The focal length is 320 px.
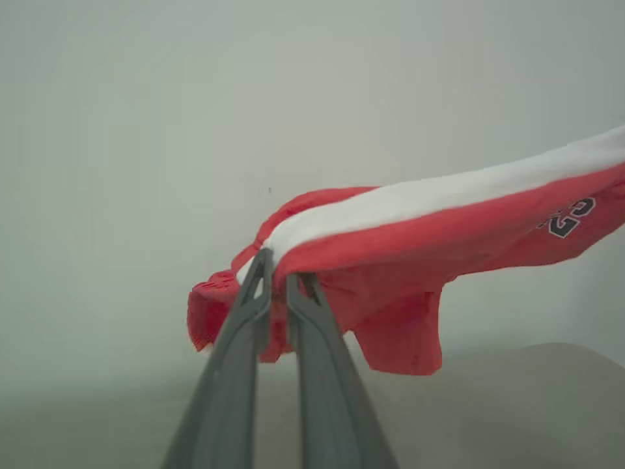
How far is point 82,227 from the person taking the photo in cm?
38.5

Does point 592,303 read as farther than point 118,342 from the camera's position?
Yes

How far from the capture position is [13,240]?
36.5cm

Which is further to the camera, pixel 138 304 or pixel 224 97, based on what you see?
pixel 138 304

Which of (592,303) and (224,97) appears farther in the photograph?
(592,303)

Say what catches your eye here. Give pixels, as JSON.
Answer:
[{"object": "garment", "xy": [444, 228]}]

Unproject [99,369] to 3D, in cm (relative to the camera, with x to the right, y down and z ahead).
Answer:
(-32.2, 20.6, 45.1)

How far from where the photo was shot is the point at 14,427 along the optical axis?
31.9cm

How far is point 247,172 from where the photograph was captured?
16.72 inches

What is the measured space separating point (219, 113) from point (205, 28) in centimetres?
9.7

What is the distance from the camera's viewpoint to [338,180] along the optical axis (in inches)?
18.28

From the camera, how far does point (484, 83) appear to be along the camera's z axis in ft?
1.56

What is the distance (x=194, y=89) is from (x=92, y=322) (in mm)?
357

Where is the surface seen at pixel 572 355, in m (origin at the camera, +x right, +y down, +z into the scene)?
(0.548, 0.256, 0.725)

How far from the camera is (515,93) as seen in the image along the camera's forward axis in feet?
1.62

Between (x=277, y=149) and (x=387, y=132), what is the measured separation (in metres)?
0.16

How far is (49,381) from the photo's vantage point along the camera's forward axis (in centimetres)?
43.5

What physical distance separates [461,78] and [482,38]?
6.1 centimetres
